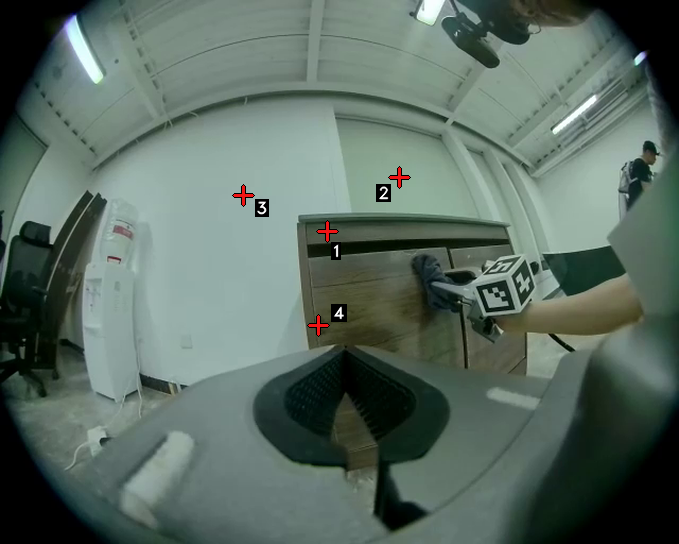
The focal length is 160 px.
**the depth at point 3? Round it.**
34 inches.

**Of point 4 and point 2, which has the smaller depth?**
Point 4.

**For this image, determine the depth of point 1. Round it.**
13 inches.

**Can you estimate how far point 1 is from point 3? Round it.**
34 inches.

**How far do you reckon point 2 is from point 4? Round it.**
58 inches.

